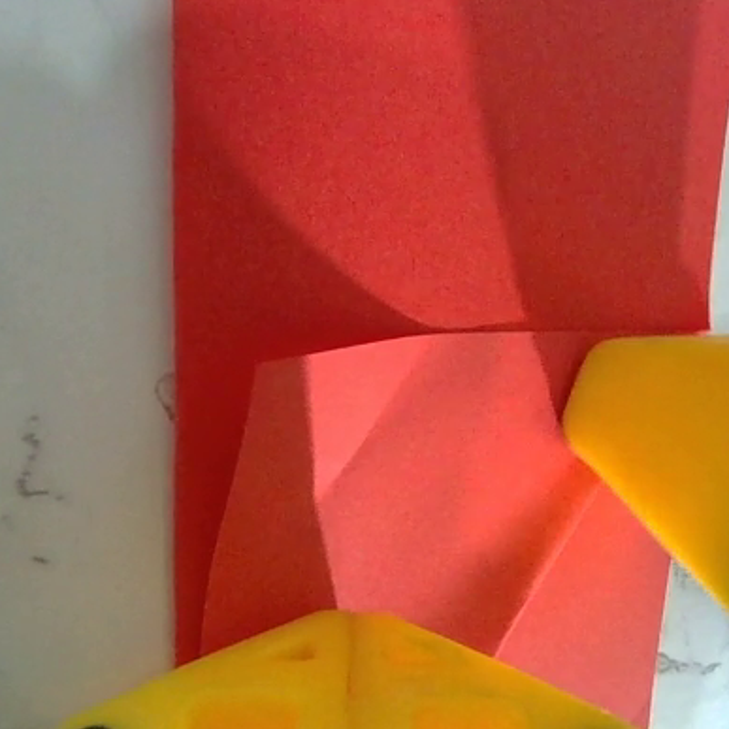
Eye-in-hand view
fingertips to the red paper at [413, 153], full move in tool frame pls right by 0.7 cm, up by 5.8 cm, forward by 2.2 cm
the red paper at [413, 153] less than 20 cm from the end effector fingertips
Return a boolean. true
